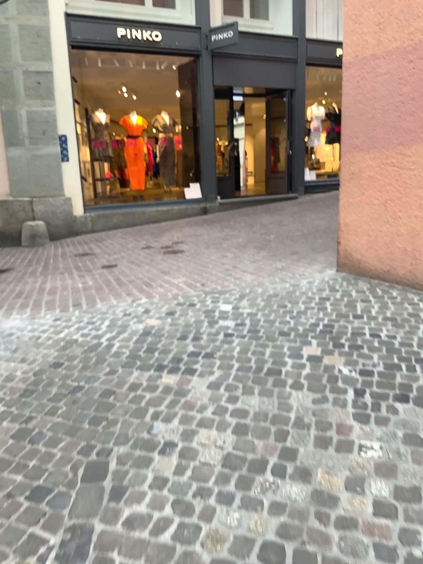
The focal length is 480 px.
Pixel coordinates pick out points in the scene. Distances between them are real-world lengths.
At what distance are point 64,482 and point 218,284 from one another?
2.52 meters

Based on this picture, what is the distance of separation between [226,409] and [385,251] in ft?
7.57

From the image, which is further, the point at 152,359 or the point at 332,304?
the point at 332,304

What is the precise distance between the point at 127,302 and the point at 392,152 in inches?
97.6

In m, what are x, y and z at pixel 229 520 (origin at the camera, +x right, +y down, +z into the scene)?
(0.07, 0.92, 1.78)

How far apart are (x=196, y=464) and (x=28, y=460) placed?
30.6 inches

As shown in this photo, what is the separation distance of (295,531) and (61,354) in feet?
6.39

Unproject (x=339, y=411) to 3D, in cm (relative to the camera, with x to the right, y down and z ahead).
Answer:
(64, 67, 235)

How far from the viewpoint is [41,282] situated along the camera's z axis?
477 cm

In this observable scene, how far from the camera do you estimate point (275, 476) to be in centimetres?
199

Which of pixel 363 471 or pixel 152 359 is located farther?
pixel 152 359

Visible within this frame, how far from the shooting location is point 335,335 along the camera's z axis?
3154 millimetres

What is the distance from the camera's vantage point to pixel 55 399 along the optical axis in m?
2.64

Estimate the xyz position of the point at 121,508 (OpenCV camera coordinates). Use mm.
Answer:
(-354, 923, 1882)

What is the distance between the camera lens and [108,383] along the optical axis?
276cm

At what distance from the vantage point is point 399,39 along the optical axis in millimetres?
3645

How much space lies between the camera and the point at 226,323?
11.3 feet

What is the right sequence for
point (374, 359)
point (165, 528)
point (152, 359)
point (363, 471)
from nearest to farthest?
point (165, 528)
point (363, 471)
point (374, 359)
point (152, 359)

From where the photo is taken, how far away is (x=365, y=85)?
393cm

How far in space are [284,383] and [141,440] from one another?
0.84 metres

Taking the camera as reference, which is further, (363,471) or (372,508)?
(363,471)

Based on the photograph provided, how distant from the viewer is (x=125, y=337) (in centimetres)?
332

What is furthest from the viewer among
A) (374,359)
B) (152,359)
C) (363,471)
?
(152,359)
